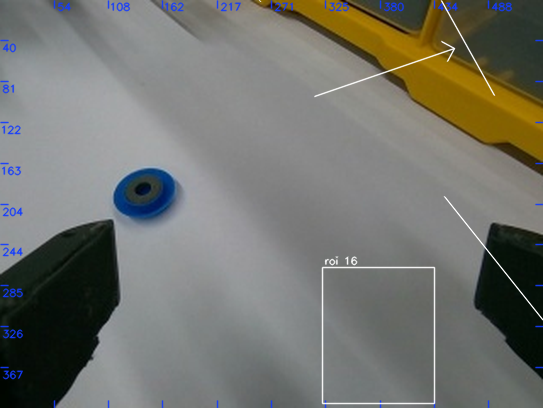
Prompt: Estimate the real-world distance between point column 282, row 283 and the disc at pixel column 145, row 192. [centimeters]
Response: 8.0 centimeters

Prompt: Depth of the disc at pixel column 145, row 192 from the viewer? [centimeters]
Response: 17.7 centimeters

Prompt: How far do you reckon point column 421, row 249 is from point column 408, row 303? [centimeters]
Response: 2.6 centimeters

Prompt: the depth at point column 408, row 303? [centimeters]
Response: 14.8 centimeters

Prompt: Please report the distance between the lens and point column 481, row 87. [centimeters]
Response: 19.0 centimeters

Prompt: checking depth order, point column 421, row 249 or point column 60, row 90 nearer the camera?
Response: Point column 421, row 249

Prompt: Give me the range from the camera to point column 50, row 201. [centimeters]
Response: 18.3 centimeters

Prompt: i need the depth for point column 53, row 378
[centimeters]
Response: 6.4 centimeters

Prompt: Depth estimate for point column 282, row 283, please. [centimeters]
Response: 15.4 centimeters

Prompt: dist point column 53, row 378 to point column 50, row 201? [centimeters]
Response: 14.4 centimeters

